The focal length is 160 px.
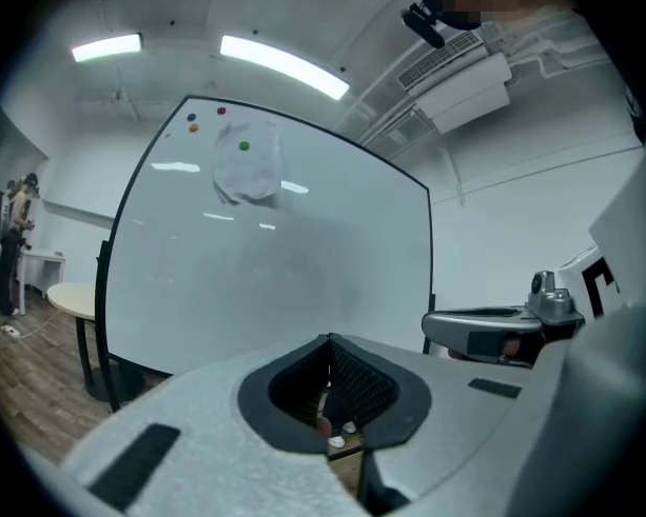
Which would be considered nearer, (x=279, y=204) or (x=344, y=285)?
(x=279, y=204)

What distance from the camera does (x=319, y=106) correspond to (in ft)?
4.370

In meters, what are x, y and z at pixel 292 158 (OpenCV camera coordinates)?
(-0.097, -0.319, 0.446)

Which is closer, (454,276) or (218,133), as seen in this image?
(218,133)

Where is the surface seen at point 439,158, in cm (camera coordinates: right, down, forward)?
(119.6, -101.4, 122.7)

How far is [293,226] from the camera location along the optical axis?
43.6 centimetres

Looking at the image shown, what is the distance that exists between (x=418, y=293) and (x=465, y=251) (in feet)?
2.943

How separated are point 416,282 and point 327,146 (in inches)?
25.81

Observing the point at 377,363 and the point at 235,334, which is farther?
the point at 235,334

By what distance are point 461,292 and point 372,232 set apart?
45.06 inches

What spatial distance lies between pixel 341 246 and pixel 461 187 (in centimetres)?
146.9

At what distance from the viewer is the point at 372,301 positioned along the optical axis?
52.4 cm

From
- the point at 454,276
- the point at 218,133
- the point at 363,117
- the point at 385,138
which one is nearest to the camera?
the point at 218,133

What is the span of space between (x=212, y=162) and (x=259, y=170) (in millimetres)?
141

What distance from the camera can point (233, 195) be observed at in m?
0.370

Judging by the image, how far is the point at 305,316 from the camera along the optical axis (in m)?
0.430

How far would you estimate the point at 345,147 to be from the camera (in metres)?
0.530

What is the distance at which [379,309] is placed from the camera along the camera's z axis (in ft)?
1.755

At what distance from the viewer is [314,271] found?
0.451m

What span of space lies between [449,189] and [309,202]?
1500 millimetres

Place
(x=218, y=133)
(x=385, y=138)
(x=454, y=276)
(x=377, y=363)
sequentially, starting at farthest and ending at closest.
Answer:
(x=385, y=138) → (x=454, y=276) → (x=218, y=133) → (x=377, y=363)

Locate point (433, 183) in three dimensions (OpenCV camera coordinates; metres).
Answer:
(1.113, -0.746, 1.308)

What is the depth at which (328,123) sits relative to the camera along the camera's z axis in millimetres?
1530
